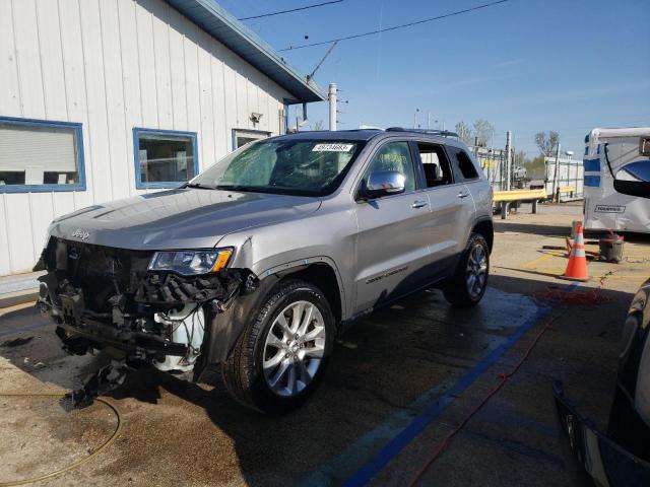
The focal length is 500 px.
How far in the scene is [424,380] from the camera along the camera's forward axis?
3.82 meters

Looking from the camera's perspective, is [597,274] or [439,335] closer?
[439,335]

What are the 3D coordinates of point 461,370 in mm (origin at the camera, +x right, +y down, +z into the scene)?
(1100, 1026, 4004)

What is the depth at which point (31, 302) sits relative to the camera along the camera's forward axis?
6242 millimetres

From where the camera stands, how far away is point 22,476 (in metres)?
2.67

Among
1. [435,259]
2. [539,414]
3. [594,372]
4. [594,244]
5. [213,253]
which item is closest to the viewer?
[213,253]

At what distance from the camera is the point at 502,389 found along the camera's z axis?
3.67m

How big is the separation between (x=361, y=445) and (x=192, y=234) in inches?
62.1

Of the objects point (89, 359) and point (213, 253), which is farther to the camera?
point (89, 359)

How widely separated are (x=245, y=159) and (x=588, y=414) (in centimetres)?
337

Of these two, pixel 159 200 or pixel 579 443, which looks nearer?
pixel 579 443

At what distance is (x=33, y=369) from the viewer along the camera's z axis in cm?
407

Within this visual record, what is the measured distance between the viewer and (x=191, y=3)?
8.23 m

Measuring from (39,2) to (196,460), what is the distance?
6.88 metres

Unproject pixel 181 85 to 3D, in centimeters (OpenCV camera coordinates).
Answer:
(-251, -276, 868)

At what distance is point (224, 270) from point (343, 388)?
1505 mm

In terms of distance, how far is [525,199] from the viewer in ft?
57.3

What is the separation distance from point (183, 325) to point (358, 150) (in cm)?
203

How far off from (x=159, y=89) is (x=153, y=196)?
5191 mm

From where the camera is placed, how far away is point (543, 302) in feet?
19.9

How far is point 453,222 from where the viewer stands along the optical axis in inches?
199

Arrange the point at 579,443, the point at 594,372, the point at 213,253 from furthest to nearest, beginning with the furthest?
1. the point at 594,372
2. the point at 213,253
3. the point at 579,443

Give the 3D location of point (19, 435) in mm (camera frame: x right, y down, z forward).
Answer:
(-1887, 1190, 3074)
